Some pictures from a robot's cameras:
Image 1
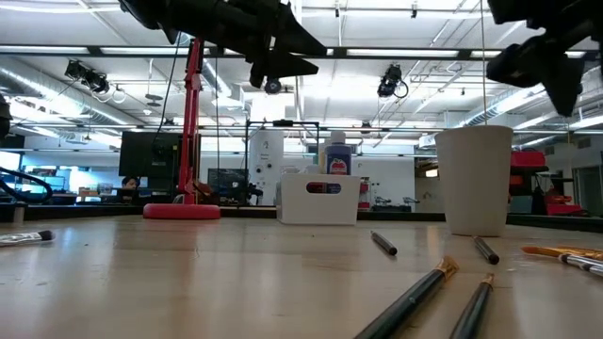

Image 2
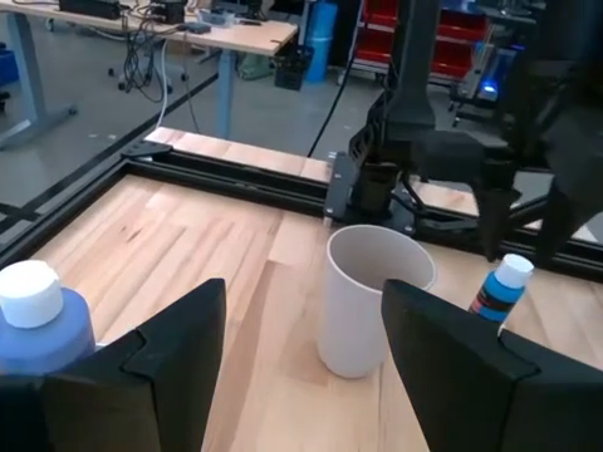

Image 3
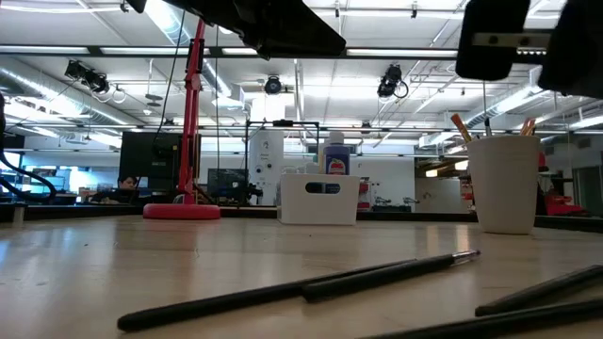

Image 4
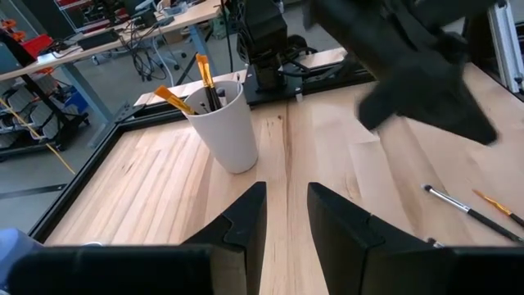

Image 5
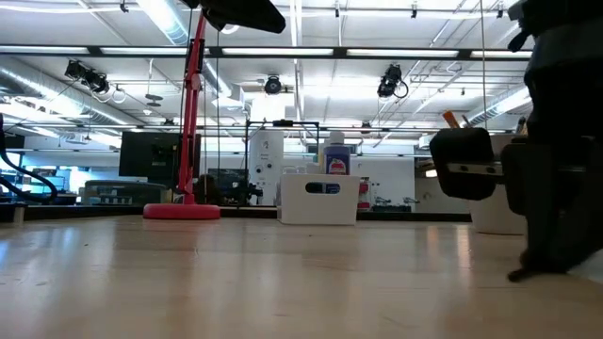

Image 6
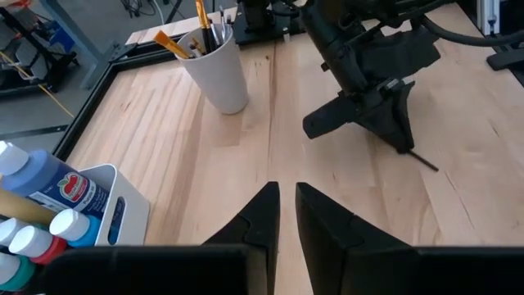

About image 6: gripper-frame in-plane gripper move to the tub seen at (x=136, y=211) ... 0.174 metres left / 0.133 metres down
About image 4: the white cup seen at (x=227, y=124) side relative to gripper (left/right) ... left
